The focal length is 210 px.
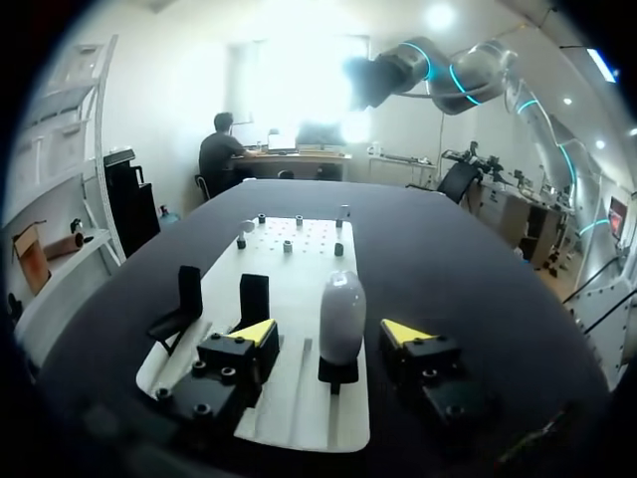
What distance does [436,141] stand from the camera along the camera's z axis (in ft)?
7.838

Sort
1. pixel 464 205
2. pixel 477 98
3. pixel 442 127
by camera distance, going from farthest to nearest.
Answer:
pixel 442 127
pixel 464 205
pixel 477 98

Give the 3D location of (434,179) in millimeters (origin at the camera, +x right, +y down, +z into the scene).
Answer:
(1332, -799, 2298)

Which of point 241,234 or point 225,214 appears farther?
point 225,214

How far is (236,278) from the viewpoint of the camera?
193 mm

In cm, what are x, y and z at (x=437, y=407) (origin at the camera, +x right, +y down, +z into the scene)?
(3.4, 5.0, 4.3)

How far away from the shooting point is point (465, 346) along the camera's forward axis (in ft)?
0.423

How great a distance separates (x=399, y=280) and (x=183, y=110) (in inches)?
101.80

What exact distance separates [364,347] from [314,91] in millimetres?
3047

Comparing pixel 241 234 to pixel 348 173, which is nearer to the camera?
pixel 241 234

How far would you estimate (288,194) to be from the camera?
49.4 centimetres

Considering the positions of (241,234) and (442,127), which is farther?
(442,127)

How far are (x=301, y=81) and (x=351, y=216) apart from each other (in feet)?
9.464

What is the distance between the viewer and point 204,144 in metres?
1.616

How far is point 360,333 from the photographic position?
0.313 ft

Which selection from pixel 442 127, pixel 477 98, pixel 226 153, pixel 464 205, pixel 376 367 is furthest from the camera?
pixel 442 127

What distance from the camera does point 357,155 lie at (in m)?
2.569

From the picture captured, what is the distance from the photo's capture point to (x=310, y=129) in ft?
7.385

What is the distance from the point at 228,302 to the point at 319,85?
3027 mm

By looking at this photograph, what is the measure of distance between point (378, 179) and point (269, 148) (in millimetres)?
1398

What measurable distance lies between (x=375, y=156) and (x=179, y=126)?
2.184m

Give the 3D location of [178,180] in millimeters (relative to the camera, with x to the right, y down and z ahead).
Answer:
(-1596, -672, 1752)

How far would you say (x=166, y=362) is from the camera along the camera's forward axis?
0.097 meters
